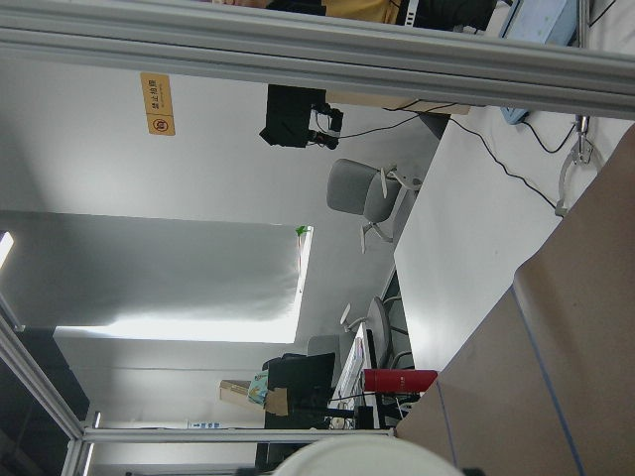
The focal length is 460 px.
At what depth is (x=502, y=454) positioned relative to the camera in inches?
32.11

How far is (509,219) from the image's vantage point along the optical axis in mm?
1024

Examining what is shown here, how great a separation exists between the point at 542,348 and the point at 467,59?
484 mm

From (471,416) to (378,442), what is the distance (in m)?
0.613

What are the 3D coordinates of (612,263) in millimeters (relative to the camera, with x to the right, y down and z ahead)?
(376, 34, 585)

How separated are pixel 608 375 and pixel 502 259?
0.481 metres

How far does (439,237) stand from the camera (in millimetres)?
1414

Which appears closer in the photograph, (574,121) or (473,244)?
(574,121)

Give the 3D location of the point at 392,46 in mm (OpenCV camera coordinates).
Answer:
(70, -181, 435)

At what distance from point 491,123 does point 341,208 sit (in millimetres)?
1815

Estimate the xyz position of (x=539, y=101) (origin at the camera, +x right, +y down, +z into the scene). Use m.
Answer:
(0.237, -0.145, 0.492)

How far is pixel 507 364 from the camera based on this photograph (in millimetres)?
816

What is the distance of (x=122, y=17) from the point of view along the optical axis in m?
0.405

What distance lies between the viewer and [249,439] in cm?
132.9

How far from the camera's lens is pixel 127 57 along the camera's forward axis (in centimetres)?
43.6

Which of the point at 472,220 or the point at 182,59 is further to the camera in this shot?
the point at 472,220

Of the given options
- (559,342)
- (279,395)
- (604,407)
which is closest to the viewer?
(604,407)

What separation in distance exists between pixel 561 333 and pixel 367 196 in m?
2.177

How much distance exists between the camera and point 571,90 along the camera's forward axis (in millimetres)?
482

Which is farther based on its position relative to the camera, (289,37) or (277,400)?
(277,400)

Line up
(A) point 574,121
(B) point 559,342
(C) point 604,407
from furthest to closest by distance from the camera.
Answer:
(A) point 574,121
(B) point 559,342
(C) point 604,407

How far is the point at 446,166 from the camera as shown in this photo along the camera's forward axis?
54.38 inches

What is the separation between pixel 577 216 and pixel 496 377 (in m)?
0.350
